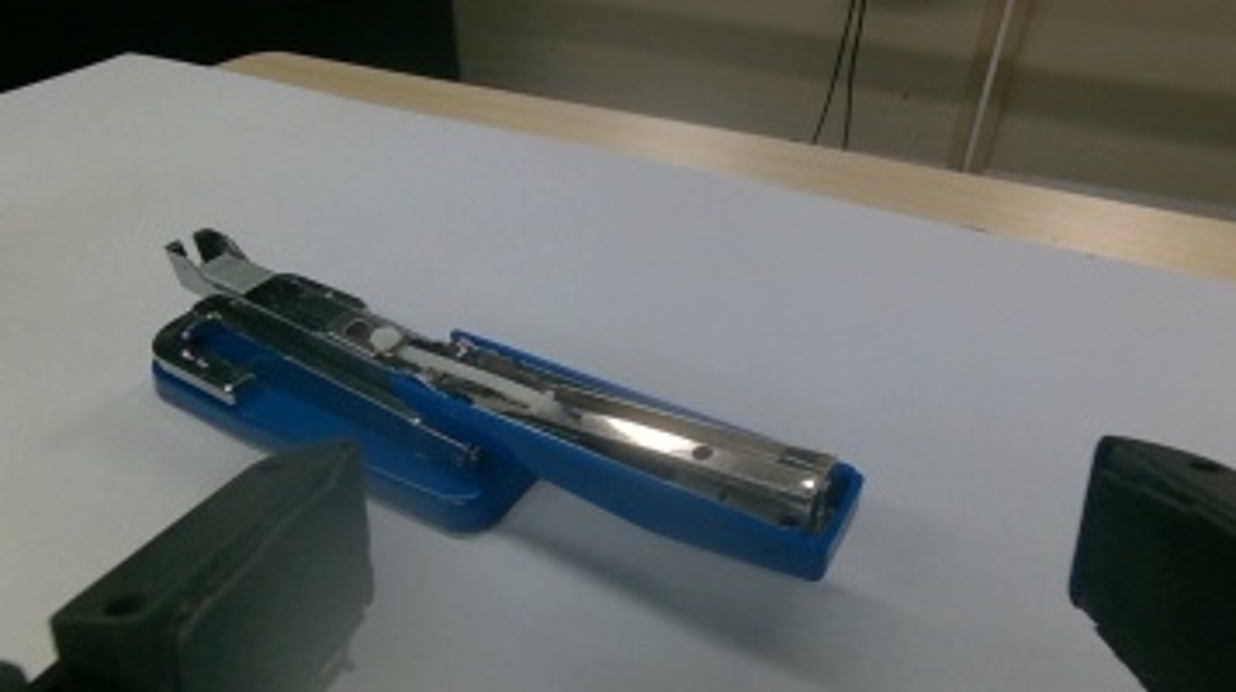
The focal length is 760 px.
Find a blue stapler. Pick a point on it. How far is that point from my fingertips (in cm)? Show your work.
Where the fingertips would meet: pixel (709, 458), depth ≈ 11.2 cm
Blue stapler: pixel (469, 416), depth ≈ 18.1 cm
Ahead = object depth - fingertip depth = 18.1 - 11.2 = 6.9 cm
Right of the fingertips ≈ -5.2 cm
Down from the fingertips ≈ -0.6 cm
Distance = sqrt(ahead^2 + right^2 + down^2) = sqrt(6.9^2 + (-5.2)^2 + (-0.6)^2) = 8.7 cm
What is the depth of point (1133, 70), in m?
1.155
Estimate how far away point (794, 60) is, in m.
1.311
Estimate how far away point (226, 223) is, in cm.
31.9
